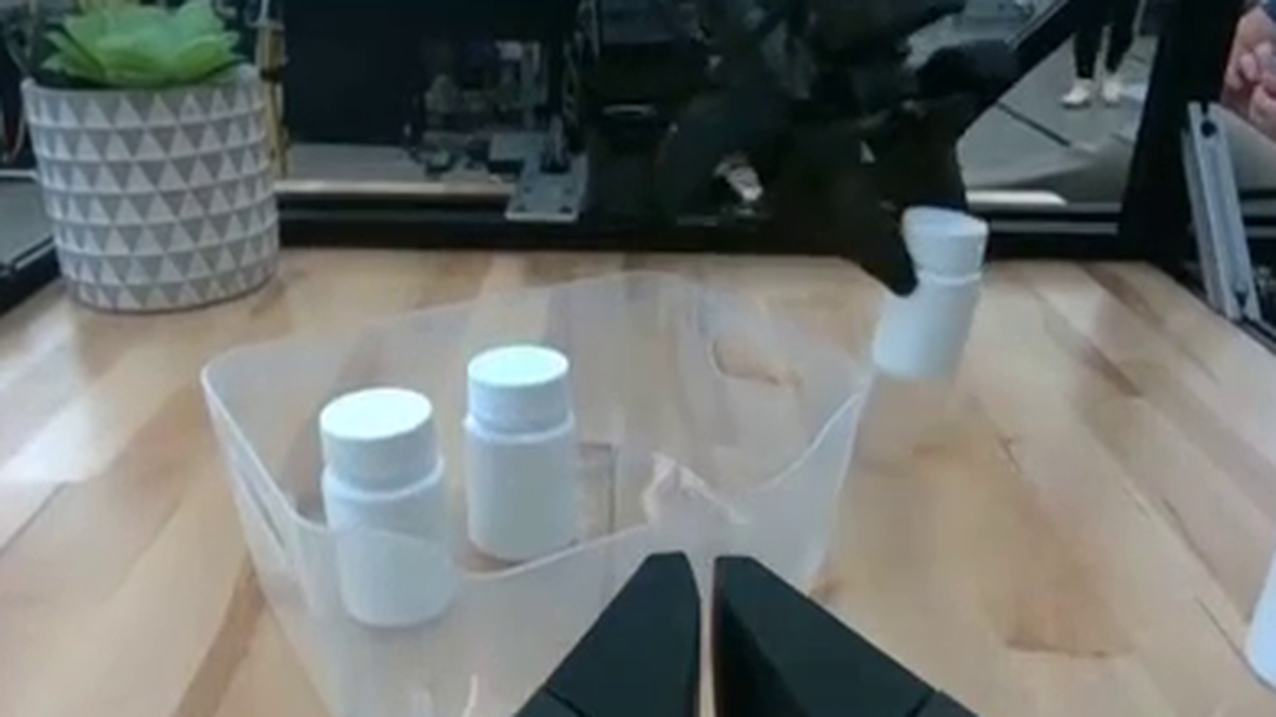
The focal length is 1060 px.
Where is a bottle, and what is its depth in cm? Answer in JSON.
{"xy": [521, 420], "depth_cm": 36.7}
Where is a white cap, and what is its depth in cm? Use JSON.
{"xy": [377, 437], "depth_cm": 32.0}
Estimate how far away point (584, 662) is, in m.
0.080
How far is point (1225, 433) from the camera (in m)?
0.497
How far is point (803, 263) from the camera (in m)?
0.734
